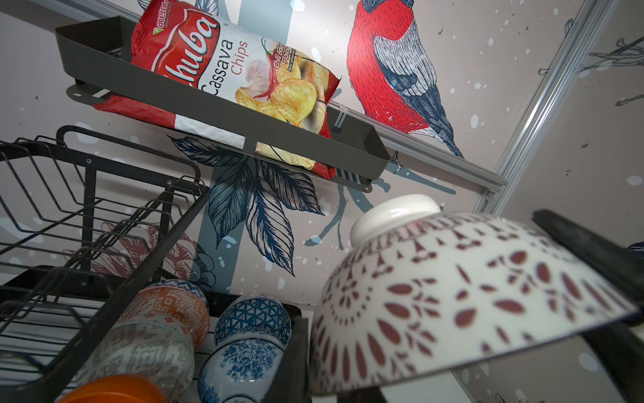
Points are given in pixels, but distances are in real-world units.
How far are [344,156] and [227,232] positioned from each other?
322 mm

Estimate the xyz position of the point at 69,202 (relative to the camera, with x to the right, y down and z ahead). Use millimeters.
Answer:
(-451, 10, 405)

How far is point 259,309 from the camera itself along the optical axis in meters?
0.352

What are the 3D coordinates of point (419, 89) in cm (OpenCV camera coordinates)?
(21.0, -21.4, 48.3)

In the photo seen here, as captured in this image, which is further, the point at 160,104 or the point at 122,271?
the point at 122,271

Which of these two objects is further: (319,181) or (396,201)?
(319,181)

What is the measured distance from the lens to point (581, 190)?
43.8cm

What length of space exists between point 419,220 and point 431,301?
3.0 cm

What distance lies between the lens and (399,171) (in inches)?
21.10

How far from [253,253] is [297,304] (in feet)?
0.551

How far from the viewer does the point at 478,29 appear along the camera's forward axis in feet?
1.533

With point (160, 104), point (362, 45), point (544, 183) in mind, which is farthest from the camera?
point (544, 183)

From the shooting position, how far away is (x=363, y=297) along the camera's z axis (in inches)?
2.60

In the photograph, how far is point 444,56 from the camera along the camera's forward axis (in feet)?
1.548

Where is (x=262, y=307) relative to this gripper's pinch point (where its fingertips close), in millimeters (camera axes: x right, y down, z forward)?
(-91, 112, 261)

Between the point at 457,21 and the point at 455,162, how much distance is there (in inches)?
10.36

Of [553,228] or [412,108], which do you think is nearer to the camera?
[553,228]

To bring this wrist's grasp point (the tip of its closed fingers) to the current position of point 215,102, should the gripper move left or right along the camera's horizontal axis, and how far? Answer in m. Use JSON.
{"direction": "left", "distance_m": 0.119}

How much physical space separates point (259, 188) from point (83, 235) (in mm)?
272

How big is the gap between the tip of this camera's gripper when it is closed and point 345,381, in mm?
38

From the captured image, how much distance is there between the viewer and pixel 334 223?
545mm

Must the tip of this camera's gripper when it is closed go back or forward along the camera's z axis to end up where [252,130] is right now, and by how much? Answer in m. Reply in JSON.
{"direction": "forward", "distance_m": 0.188}

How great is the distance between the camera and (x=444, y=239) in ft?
0.219

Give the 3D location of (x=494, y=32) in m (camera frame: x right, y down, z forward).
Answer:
(0.364, -0.322, 0.474)

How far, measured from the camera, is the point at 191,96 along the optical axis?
0.252 m

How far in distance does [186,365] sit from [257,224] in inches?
10.16

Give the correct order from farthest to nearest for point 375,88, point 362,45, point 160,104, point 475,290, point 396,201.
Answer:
point 375,88 → point 362,45 → point 160,104 → point 396,201 → point 475,290
